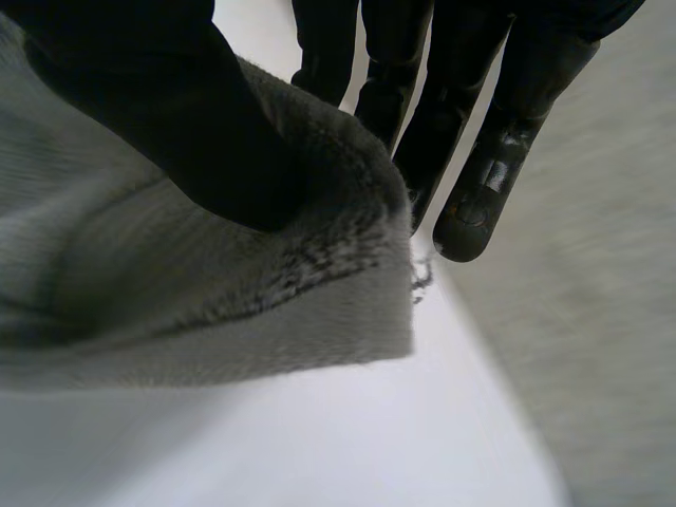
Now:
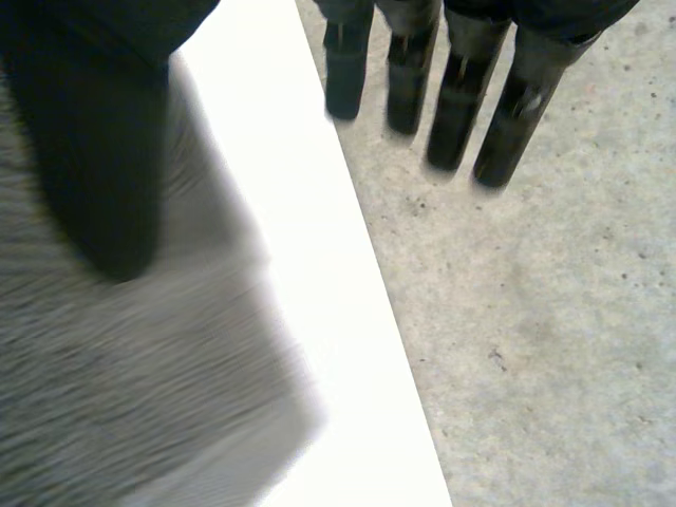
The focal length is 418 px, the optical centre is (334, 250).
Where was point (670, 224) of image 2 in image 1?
out of view
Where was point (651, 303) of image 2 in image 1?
out of view
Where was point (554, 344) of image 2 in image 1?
[602, 304]
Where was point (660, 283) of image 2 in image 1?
out of view
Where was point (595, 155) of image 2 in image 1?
[601, 138]
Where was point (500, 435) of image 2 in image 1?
[573, 387]
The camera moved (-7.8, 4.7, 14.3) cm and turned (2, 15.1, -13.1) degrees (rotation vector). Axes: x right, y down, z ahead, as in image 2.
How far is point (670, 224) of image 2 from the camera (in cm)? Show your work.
Same point in image 1: out of view, so can't triangulate
Estimated depth ≈ 43.9 cm
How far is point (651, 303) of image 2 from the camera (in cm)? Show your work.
Same point in image 1: out of view, so can't triangulate
Estimated depth ≈ 44.7 cm
